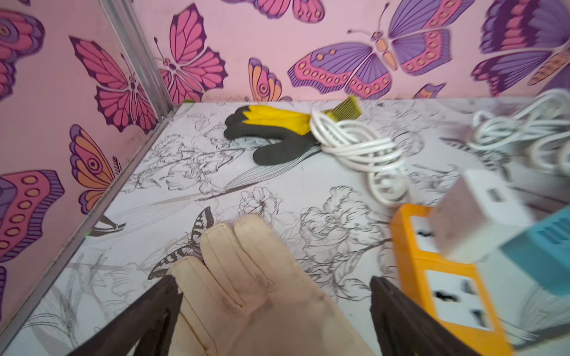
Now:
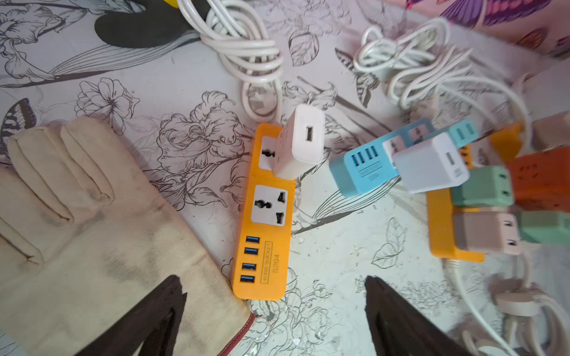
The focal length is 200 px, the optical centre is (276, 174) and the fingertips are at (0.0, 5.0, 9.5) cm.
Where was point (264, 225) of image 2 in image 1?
[461, 328]
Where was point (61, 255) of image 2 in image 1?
[237, 347]
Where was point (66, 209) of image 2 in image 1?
[239, 295]
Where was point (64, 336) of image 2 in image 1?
out of view
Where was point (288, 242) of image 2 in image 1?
out of view
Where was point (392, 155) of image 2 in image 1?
out of view
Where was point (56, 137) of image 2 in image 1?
[231, 231]
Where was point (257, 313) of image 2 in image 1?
out of view
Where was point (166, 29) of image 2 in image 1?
[297, 148]
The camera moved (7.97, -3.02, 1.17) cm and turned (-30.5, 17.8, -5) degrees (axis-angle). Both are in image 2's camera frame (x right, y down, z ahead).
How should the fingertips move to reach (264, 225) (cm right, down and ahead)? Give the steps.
In image 1: (461, 328)
Lens distortion: small
With the camera's turn undone = (461, 328) rotated by (30.5, -17.8, 5) degrees = (342, 194)
Parallax in x = 342 - 264 = 78 px
Pixels from centre = 342 - 276 = 66 px
Depth = (focal length * move right - pixels from centre * move ahead) / parallax = (200 * 7.97 - 66 * 1.17) / 78 = (1594 - 77.22) / 78 = 1516.78 / 78 = 19.4 cm
Right of the camera ~ -1.2 cm
Down from the camera ~ 4.7 cm
From the fingertips = (right, down, depth) - fingertips = (-1.2, 4.7, 19.4) - (0.0, 5.0, 9.5) = (-1.2, -0.3, 9.9) cm
Would closing now pinch that exact spot? no
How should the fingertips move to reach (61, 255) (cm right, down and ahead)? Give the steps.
In image 1: (237, 347)
Lens distortion: small
With the camera's turn undone = (237, 347) rotated by (30.5, -17.8, 5) degrees = (175, 213)
Parallax in x = 175 - 61 = 114 px
Pixels from centre = 175 - 276 = -101 px
Depth = (focal length * move right - pixels from centre * move ahead) / parallax = (200 * 7.97 - (-101) * 1.17) / 114 = (1594 - (-118.17)) / 114 = 1712.17 / 114 = 15.0 cm
Right of the camera ~ -16.1 cm
Down from the camera ~ 5.7 cm
From the fingertips = (right, down, depth) - fingertips = (-16.1, 5.7, 15.0) - (0.0, 5.0, 9.5) = (-16.1, 0.7, 5.5) cm
Would closing now pinch that exact spot? no
